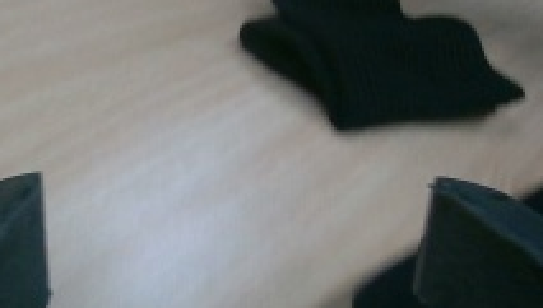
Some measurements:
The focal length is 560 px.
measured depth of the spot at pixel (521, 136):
26.0 centimeters
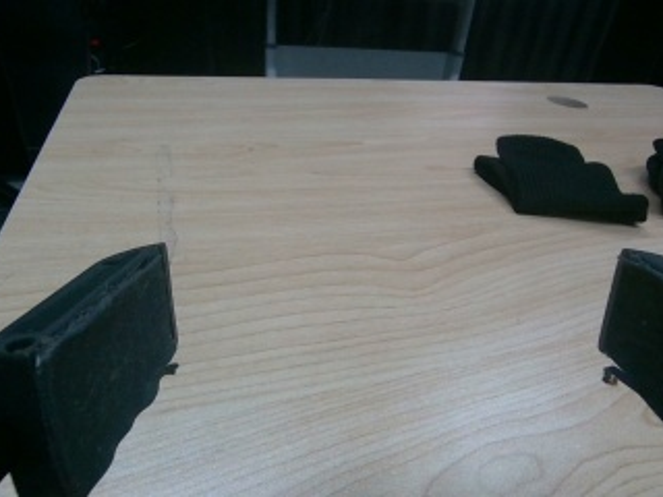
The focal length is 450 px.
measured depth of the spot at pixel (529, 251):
26.3 centimeters
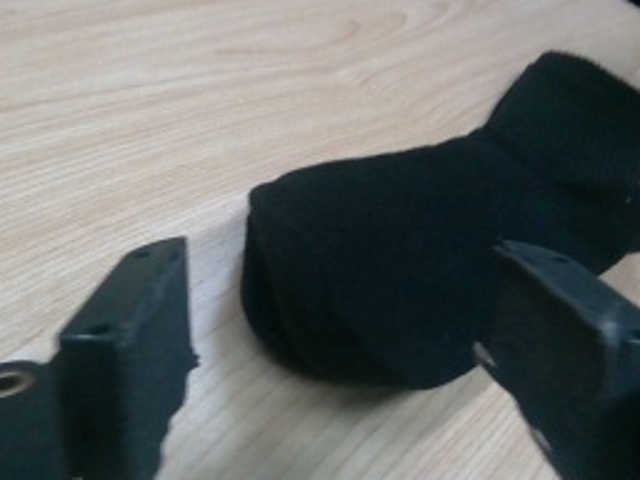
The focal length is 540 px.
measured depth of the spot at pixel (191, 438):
13.3 centimeters
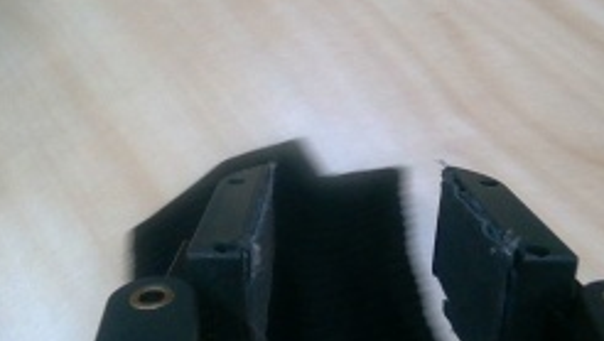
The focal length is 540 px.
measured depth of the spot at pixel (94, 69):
21.9 centimeters
